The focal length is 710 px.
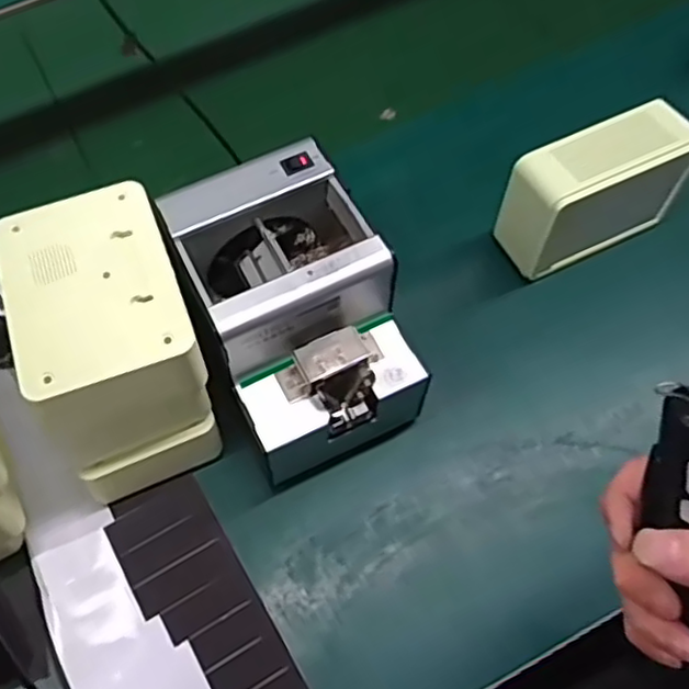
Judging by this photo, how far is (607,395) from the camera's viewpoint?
0.587 metres

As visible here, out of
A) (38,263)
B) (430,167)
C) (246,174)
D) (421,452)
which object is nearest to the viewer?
(38,263)

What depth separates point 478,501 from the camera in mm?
534

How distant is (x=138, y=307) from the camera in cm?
41.3

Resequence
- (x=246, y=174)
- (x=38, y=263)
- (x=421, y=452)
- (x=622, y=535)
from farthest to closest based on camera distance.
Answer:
(x=421, y=452), (x=246, y=174), (x=38, y=263), (x=622, y=535)

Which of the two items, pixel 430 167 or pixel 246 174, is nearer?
pixel 246 174

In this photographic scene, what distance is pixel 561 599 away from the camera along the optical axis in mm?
518

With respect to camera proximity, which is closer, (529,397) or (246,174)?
(246,174)

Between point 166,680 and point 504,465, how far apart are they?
0.921 feet

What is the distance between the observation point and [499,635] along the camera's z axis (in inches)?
20.05

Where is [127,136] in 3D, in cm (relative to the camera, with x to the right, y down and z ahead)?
(-22.7, -21.7, 71.9)

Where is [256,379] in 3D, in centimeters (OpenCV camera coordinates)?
(-6.1, 2.3, 48.4)

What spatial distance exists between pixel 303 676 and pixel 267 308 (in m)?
0.243

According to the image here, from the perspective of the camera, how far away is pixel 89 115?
0.735 m

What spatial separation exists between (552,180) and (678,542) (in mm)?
305

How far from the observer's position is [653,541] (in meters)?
0.321

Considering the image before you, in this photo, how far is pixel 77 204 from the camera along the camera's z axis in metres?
0.448

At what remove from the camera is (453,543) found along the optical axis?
525mm

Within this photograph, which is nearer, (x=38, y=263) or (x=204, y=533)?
(x=38, y=263)

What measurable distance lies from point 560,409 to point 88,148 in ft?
1.701

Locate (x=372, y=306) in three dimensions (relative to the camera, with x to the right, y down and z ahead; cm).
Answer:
(1.9, -2.8, 51.9)

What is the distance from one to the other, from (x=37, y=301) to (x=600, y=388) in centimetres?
42.8
